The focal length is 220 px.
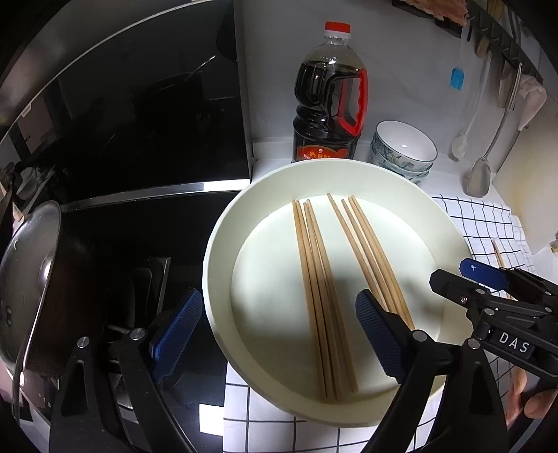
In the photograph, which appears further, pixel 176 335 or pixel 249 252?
pixel 249 252

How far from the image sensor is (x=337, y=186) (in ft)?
0.93

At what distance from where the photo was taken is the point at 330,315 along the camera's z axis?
0.20m

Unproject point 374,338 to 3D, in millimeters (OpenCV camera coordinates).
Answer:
(46, 50, 87)

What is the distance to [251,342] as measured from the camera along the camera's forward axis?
0.18 m

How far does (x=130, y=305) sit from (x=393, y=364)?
0.766 feet

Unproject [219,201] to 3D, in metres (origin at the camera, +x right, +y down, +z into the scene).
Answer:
(-0.093, -0.049, 0.324)

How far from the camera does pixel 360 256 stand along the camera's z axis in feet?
0.78

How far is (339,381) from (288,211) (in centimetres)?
20.7

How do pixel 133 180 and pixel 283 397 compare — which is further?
pixel 133 180

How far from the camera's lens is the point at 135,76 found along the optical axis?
17.3 centimetres

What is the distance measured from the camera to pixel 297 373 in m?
0.17

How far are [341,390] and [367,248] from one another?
164 millimetres

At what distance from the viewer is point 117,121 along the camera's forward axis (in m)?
0.22

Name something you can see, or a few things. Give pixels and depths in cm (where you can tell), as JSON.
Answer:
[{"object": "pan", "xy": [31, 278]}, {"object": "soy sauce bottle", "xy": [328, 100], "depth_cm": 22.1}, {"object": "cutting board", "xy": [530, 181]}, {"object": "white round plate", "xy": [216, 261], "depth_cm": 18.9}]

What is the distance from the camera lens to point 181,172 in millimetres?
317

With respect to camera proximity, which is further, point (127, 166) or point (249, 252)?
point (127, 166)

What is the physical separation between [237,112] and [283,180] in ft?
0.37
